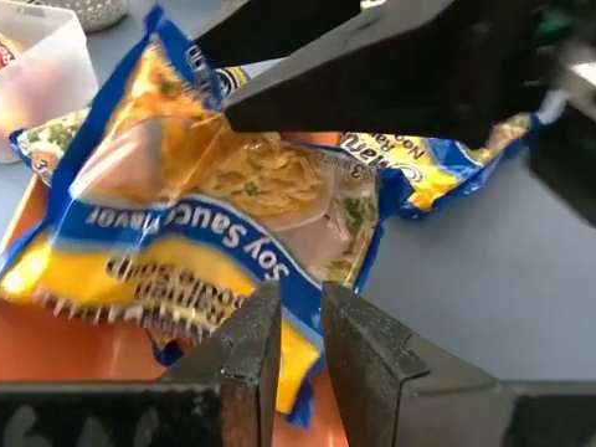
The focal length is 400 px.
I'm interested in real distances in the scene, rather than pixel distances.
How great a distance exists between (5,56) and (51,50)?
4.2cm

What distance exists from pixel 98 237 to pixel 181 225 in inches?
1.05

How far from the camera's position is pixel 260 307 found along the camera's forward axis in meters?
0.09

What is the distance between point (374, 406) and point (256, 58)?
0.13m

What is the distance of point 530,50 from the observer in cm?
10.7

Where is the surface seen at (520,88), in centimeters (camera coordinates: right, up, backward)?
(6.1, 3.7, -11.6)

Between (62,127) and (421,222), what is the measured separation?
196 millimetres

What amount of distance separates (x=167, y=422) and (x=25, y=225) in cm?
16.4

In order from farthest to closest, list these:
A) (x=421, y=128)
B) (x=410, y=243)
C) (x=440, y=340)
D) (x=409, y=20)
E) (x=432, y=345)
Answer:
(x=410, y=243)
(x=440, y=340)
(x=421, y=128)
(x=409, y=20)
(x=432, y=345)

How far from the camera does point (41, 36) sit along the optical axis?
1.099ft

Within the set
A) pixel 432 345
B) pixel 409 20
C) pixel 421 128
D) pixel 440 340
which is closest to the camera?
pixel 432 345

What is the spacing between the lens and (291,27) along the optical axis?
0.15 m

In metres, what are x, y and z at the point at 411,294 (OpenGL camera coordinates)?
(0.060, -0.038, -0.218)

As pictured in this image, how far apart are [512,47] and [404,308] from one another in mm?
141

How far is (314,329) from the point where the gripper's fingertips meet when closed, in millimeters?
30

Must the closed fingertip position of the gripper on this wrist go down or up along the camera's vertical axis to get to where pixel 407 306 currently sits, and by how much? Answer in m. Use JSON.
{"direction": "down", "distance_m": 0.023}

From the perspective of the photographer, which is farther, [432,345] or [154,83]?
[154,83]

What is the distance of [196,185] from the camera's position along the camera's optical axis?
12.8cm

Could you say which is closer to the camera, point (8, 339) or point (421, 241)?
point (8, 339)

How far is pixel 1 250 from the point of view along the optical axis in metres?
0.15

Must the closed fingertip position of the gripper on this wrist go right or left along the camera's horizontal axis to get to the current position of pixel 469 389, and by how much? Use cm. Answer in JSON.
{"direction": "right", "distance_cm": 1.8}

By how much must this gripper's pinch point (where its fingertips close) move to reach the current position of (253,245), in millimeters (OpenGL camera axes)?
(-15, 13, -22)

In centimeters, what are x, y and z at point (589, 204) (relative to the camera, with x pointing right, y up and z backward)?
(7.6, 0.5, -11.1)

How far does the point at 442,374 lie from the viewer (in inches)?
2.41

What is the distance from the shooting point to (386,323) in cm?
8.0

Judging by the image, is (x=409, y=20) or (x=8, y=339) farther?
(x=8, y=339)

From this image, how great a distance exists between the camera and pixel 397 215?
0.24 m
